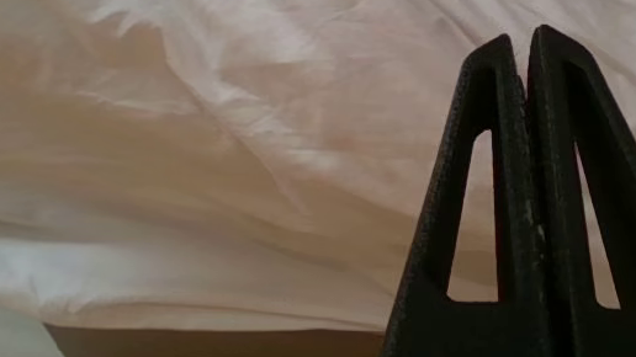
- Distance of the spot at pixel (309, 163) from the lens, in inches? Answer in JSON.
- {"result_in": 16.4}
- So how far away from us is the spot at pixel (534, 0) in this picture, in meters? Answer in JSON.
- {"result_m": 0.385}
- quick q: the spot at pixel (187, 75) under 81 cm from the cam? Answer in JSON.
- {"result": true}
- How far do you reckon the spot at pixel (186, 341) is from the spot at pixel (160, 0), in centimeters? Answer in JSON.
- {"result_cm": 44.7}
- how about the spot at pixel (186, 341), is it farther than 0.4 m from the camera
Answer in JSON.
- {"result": true}
